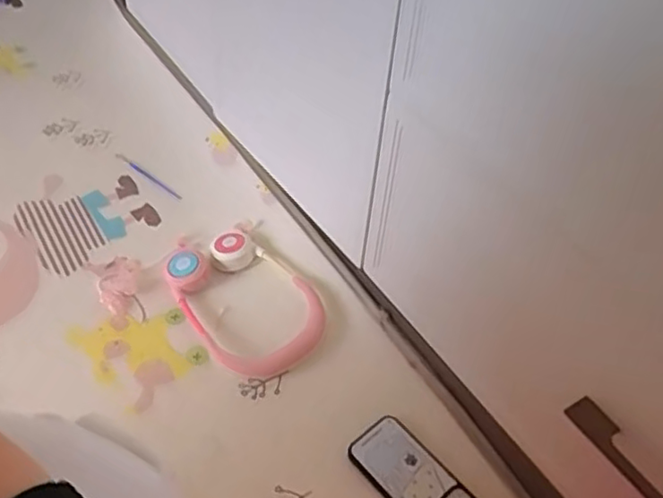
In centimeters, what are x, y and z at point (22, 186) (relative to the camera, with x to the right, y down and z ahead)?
(-51.6, -10.4, 107.6)

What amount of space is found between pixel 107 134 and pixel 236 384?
600mm

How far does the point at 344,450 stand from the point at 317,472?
42 millimetres

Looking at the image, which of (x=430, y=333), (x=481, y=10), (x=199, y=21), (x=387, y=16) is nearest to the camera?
(x=481, y=10)

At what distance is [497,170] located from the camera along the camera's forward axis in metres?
0.579

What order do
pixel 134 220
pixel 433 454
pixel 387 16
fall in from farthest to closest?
pixel 134 220
pixel 433 454
pixel 387 16

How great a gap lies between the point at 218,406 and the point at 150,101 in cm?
65.9

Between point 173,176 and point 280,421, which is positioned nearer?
point 280,421

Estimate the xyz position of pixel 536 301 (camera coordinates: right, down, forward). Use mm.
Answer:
(219, 56, 689)

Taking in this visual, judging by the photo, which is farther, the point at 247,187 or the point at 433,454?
the point at 247,187

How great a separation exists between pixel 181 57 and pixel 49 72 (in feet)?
0.959

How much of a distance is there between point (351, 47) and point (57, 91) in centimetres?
74.0

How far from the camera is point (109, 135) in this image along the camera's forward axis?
3.837 ft

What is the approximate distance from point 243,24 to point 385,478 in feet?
2.509

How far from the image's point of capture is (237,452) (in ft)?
2.460

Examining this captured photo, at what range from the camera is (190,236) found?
0.983 meters

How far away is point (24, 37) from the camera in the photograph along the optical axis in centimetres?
141.6

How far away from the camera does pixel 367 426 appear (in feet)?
2.536

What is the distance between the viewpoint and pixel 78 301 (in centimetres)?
89.0

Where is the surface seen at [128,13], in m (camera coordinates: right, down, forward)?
(-0.435, -0.504, 1.380)

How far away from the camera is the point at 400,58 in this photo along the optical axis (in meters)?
0.659

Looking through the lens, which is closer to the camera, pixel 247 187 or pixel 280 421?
pixel 280 421

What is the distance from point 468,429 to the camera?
749mm
